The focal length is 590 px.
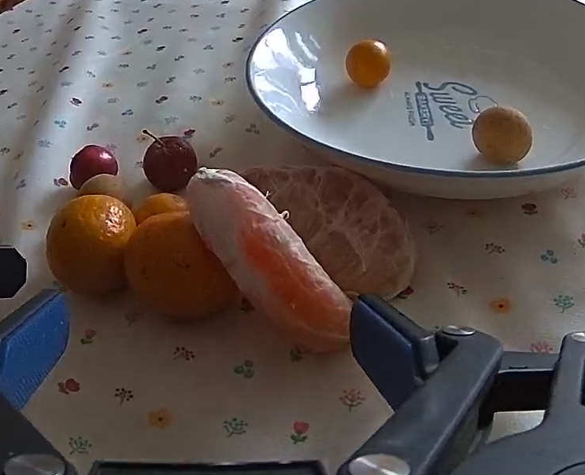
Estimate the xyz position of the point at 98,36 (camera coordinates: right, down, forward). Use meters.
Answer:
(-0.147, -0.153, 0.412)

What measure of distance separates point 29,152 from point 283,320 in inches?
7.86

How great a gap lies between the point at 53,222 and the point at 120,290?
0.04 metres

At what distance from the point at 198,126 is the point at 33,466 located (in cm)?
26.7

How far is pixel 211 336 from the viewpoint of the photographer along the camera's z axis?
0.20m

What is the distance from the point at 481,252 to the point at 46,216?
194 mm

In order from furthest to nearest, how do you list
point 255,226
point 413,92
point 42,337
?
point 413,92
point 255,226
point 42,337

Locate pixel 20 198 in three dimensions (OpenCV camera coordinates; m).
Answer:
(-0.137, -0.017, 0.274)

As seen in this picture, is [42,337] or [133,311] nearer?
[42,337]

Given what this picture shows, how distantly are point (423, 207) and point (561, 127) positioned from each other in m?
0.09

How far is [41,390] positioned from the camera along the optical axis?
18.9 centimetres

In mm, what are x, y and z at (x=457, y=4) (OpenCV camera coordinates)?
(105, -138, 329)

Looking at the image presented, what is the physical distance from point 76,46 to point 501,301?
343 mm

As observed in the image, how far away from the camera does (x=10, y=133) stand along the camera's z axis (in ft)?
1.08

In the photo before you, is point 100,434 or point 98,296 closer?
point 100,434

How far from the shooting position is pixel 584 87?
27.3cm

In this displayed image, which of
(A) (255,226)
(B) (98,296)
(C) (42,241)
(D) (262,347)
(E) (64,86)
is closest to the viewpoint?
(A) (255,226)

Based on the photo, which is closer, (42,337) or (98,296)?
(42,337)

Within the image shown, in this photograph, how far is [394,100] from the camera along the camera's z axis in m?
0.30

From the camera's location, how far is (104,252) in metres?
0.21

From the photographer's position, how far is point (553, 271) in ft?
0.68

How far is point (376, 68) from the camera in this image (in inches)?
11.96

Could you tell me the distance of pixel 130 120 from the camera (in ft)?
1.06
